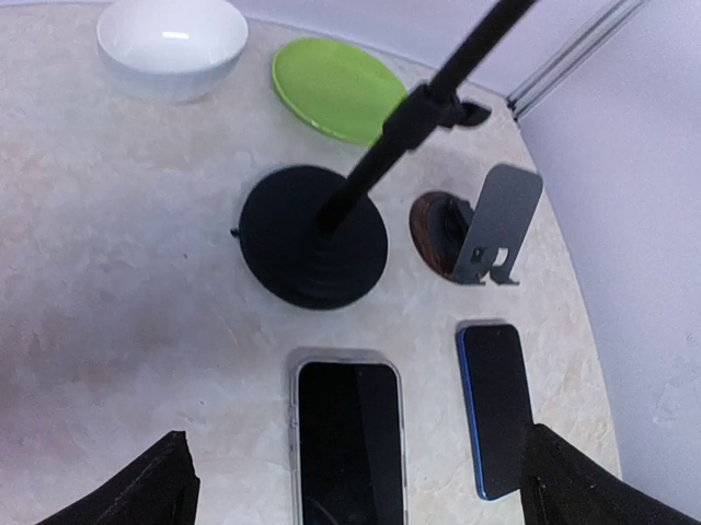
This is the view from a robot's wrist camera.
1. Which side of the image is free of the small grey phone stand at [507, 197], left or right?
Left.
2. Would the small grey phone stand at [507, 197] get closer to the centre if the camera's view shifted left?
No.
